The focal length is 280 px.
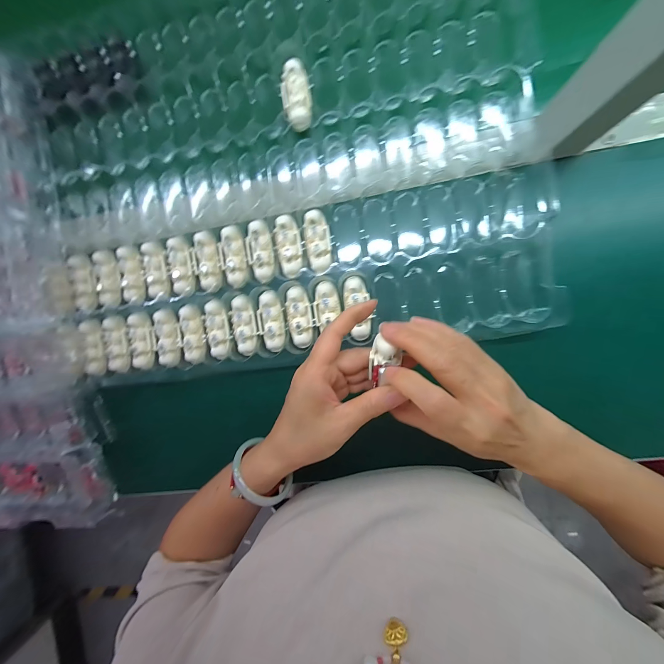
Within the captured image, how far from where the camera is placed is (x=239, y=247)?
11.79 inches

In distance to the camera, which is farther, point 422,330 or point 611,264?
point 611,264

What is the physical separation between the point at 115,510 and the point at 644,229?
60.8 centimetres

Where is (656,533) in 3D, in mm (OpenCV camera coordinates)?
(241, 150, 209)

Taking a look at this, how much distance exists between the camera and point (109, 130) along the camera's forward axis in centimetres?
31.6

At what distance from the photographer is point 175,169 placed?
1.015ft

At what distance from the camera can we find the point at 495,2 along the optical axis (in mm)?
257

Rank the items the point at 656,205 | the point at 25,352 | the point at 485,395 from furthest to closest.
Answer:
1. the point at 25,352
2. the point at 656,205
3. the point at 485,395

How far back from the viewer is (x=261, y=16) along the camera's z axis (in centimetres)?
29.0

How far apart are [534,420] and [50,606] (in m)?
1.82

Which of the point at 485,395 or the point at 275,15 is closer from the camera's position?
the point at 485,395

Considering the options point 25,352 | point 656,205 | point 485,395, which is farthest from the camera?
point 25,352

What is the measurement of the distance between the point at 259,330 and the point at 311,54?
28.5 cm

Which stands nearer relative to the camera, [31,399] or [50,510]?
[31,399]

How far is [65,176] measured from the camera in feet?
1.04

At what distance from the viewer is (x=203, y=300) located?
304 mm

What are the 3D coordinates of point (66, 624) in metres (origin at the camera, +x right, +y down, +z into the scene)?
(-1.070, 1.179, 1.132)

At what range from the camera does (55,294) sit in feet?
0.97

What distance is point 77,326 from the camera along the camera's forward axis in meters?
0.32

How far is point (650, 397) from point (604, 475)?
0.445 feet

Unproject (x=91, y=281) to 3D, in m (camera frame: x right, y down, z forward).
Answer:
(-0.276, -0.058, 0.322)

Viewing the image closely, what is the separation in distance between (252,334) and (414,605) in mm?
248

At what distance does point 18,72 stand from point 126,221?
0.17m
